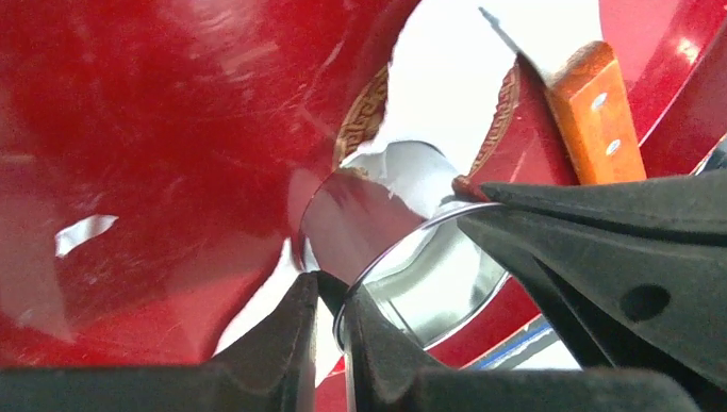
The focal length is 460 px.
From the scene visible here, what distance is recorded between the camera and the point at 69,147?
9.5cm

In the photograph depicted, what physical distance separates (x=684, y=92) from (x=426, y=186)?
153mm

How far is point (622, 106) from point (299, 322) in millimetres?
139

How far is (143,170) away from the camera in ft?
0.35

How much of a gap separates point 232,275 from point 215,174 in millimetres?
42

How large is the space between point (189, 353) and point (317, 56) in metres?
0.12

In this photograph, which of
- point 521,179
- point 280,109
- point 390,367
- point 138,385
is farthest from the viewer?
point 521,179

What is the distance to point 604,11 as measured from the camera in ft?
0.51

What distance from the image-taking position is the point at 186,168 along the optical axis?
0.11 metres

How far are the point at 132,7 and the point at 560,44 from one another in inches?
4.68

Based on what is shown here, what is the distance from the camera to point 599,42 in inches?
5.93

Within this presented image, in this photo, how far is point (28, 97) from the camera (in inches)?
3.34

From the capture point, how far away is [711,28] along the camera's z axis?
0.19 m

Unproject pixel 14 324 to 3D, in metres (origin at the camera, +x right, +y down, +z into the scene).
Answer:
(-0.093, 0.032, 0.115)

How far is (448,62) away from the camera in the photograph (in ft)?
0.43

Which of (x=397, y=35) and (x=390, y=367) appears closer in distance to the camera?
(x=390, y=367)

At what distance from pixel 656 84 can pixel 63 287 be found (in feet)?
0.76

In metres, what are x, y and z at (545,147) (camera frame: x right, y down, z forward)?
(0.072, -0.023, 0.188)

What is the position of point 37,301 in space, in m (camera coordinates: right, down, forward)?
(-0.086, 0.025, 0.115)

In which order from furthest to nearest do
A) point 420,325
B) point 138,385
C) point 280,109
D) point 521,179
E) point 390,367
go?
point 521,179
point 420,325
point 280,109
point 390,367
point 138,385

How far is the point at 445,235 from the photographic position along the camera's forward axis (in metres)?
0.16

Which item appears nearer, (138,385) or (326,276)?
(138,385)

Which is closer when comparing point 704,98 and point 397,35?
point 397,35
